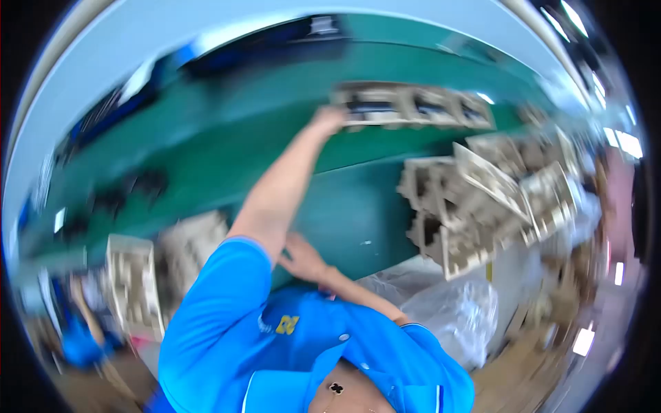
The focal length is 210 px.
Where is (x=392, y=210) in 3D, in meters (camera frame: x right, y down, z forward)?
(0.210, 0.000, 0.652)

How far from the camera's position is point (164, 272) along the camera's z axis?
40.3cm

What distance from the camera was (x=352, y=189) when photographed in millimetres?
656

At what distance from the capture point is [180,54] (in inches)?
17.17

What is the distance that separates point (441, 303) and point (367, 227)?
427 millimetres

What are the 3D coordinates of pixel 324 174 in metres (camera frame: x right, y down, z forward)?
(-0.007, -0.112, 0.661)

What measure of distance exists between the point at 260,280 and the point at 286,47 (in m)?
0.793

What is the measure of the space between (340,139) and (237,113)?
0.376m

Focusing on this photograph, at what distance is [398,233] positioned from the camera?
645 millimetres

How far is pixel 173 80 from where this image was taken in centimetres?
47.9

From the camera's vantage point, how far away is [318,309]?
255mm

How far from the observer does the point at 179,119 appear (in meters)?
0.529

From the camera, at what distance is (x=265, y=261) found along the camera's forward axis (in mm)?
231

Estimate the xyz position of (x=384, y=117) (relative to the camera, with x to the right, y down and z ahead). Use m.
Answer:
(0.167, -0.267, 0.549)

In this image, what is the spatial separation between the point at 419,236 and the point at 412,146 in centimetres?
37.8

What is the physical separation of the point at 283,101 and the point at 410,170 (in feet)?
1.749

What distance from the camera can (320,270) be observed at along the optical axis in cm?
43.5
